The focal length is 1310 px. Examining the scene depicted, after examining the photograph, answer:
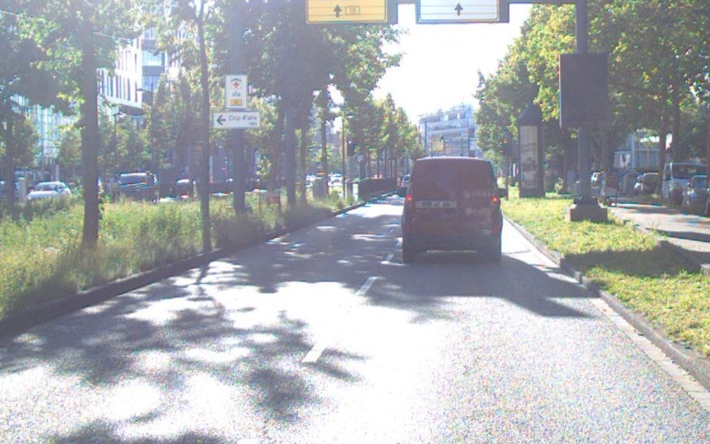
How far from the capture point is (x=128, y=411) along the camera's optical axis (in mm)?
8771

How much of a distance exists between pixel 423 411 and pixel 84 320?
6826 millimetres

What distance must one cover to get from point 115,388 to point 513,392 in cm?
287

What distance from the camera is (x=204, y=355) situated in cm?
1142

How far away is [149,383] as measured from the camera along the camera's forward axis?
9.97 metres

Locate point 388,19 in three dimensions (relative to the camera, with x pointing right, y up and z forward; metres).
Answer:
(0.88, 5.19, 35.08)

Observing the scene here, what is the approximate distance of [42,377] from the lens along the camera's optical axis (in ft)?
33.9

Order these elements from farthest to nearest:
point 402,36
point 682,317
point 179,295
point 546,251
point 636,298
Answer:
1. point 402,36
2. point 546,251
3. point 179,295
4. point 636,298
5. point 682,317

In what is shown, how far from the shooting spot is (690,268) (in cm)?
1798

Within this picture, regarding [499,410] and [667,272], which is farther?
[667,272]

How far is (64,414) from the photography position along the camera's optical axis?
28.5ft

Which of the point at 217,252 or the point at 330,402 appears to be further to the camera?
the point at 217,252

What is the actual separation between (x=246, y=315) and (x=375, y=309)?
1.55 m

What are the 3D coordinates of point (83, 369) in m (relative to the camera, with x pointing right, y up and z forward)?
(-2.13, -1.11, 10.72)

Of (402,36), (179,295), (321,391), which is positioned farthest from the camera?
(402,36)

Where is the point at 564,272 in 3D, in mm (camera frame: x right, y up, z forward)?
(3339, -772, 20802)

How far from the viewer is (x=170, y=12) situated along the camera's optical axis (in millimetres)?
32125

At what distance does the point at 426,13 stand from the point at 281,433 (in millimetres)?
28028

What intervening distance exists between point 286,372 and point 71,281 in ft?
21.1

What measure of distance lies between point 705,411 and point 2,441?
4.31 m

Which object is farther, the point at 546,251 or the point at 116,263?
the point at 546,251

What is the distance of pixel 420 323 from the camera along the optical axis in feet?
45.5

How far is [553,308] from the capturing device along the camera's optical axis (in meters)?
15.0
